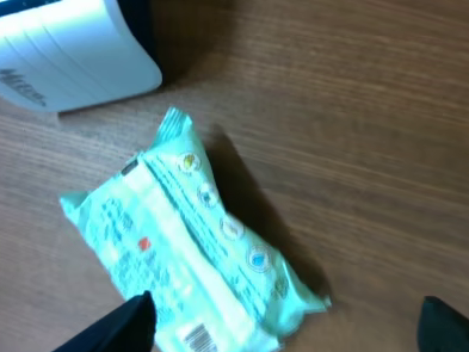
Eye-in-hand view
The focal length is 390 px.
Q1. Seen from the camera, which direction should I sweep my arm to get from the white box-shaped barcode scanner over to the package: right or left?
A1. right

Q2. If the white box-shaped barcode scanner and the package traded places, would the white box-shaped barcode scanner then be on the left or right of the package in the photo?
A2. right

